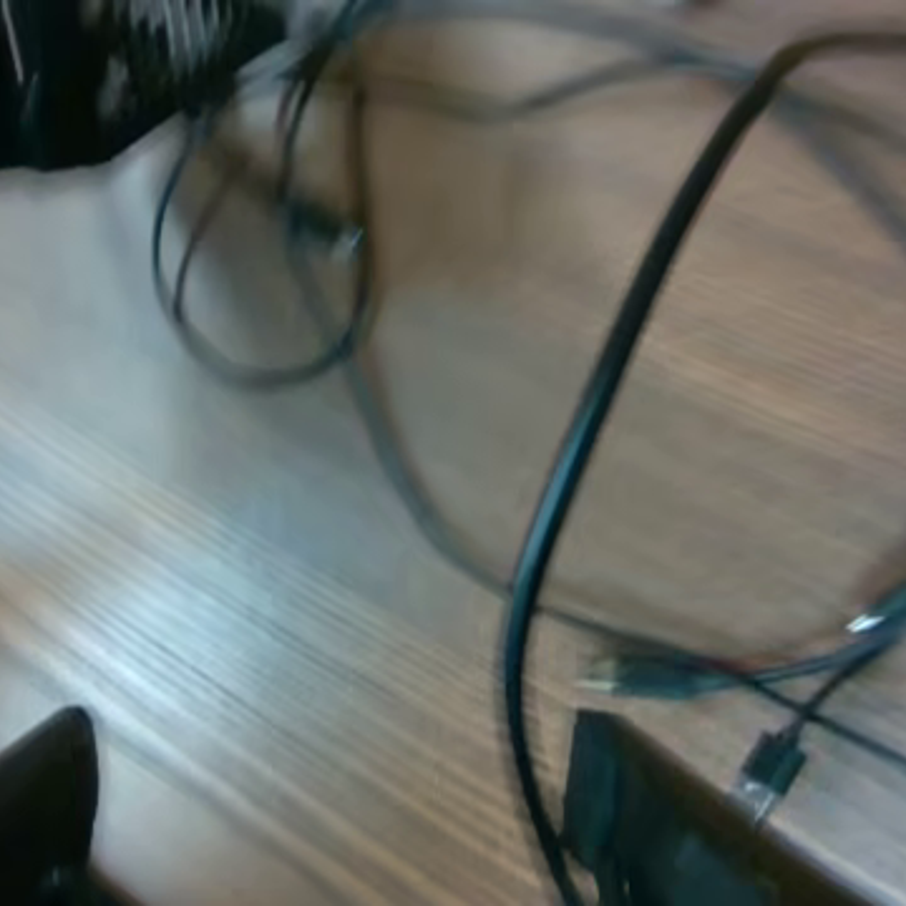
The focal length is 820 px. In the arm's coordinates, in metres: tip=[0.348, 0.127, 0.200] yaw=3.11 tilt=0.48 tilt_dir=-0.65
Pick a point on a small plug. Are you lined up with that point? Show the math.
Small plug: at (773, 763)
Spot straight below the gripper: (582, 465)
Gap right in the image ≈ 0.069 m
Gap up in the image ≈ -0.098 m
Image right, in the arm's axes = (cos(yaw), sin(yaw)) = (cos(3.11), sin(3.11)) = (-1.000, 0.032)
Image up, in the arm's axes = (-sin(yaw), cos(yaw)) = (-0.032, -1.000)
Move = gap right × image right + gap up × image up = 0.069 × (-1.000, 0.032) + (-0.098) × (-0.032, -1.000) = (-0.066, 0.100) m
New position = tip + move = (0.348, 0.127) + (-0.066, 0.100) = (0.282, 0.227) m
Length of the move = √((-0.066)² + 0.100²) = 0.120 m
Lined up (within 0.02 m)? 0.120 ≥ 0.02, so no
